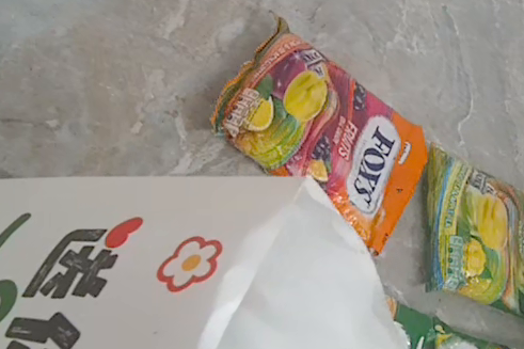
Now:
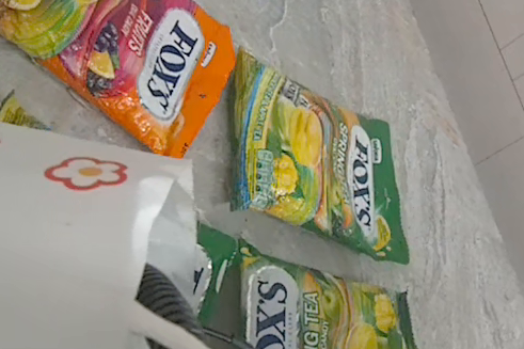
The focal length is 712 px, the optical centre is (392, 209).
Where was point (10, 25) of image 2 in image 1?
[248, 143]
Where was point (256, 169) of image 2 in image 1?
[448, 253]
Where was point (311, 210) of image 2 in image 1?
[498, 290]
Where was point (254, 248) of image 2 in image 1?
[447, 325]
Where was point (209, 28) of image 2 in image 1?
[405, 129]
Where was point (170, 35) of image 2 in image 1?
[371, 140]
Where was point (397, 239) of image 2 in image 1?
out of view
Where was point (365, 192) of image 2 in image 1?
out of view
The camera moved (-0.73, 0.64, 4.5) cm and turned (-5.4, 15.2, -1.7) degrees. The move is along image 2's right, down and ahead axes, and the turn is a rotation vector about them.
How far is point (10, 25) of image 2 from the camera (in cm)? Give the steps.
Match in image 1: (248, 143)
Lens distortion: small, but non-square pixels can throw off triangulation
Depth ~ 43.0 cm
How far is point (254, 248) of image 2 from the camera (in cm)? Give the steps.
Match in image 1: (447, 325)
Lens distortion: small, but non-square pixels can throw off triangulation
Depth ~ 52.1 cm
